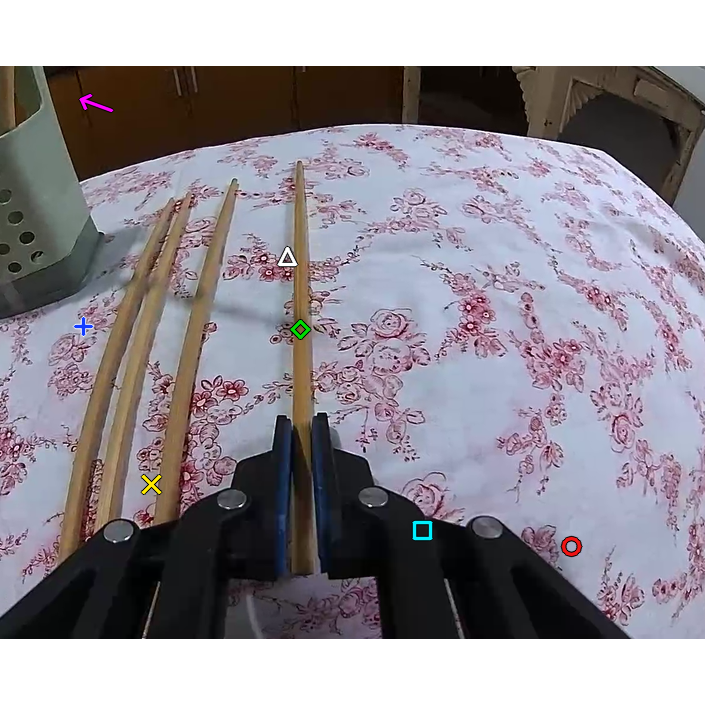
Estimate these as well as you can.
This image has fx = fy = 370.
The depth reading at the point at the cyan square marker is 2.8 in.
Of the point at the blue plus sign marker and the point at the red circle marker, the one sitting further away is the point at the blue plus sign marker.
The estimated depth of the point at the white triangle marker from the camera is 7.5 in.
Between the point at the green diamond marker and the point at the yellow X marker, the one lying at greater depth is the point at the green diamond marker.
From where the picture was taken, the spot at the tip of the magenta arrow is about 30.6 in away.
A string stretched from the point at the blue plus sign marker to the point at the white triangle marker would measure 4.6 in.
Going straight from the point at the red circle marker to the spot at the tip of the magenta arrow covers 60.0 in.
